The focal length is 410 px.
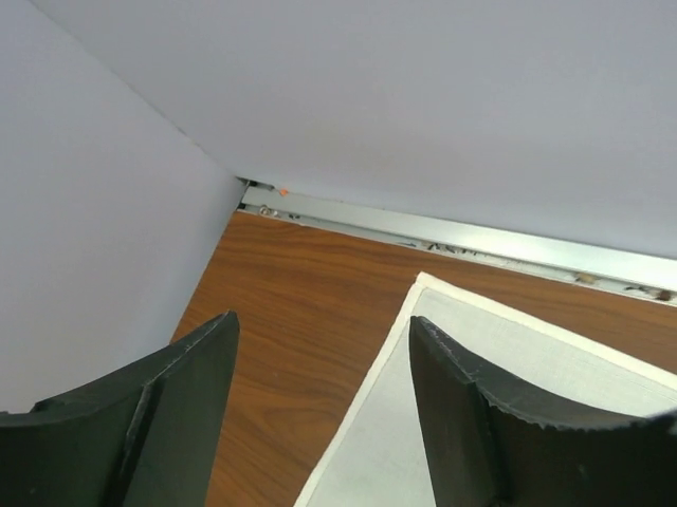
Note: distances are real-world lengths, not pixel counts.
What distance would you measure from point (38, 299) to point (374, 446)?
0.978 feet

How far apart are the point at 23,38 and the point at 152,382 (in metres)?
0.342

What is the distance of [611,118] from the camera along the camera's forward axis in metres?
0.177

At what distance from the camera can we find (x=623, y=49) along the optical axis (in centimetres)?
14.7

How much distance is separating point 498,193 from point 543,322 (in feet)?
0.292

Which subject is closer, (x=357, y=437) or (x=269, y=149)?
(x=357, y=437)

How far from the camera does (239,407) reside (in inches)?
13.48

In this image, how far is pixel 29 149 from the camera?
1.030 feet

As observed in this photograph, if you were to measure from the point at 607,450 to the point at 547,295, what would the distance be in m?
0.252

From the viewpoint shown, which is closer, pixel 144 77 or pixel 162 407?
pixel 162 407

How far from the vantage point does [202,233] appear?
1.503ft

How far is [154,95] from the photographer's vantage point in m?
0.356

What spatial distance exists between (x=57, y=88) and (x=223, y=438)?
12.21 inches

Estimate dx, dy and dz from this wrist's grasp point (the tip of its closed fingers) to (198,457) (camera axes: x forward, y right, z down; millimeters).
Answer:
(-41, -30, 28)

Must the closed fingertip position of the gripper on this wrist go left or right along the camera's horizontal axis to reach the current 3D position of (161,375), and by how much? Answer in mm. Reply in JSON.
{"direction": "left", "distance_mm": 32}

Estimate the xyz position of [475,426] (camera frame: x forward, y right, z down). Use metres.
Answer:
(0.077, 0.024, 0.032)

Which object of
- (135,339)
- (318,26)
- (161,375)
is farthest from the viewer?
(135,339)

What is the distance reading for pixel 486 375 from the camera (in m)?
0.091

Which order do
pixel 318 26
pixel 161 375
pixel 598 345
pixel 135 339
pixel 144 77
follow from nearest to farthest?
pixel 161 375 → pixel 318 26 → pixel 598 345 → pixel 144 77 → pixel 135 339

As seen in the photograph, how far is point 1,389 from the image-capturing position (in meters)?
0.333

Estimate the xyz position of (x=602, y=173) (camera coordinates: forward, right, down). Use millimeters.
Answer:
(212, 134, -43)

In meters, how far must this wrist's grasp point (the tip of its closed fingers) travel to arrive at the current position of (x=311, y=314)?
0.202

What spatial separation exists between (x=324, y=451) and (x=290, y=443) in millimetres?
30

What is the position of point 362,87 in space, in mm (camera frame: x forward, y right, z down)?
(228, 9, -94)

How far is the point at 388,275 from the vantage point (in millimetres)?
330

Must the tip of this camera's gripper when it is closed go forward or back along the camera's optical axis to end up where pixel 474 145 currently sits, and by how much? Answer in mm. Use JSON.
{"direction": "forward", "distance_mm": 88}

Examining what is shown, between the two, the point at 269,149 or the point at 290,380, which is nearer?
the point at 290,380
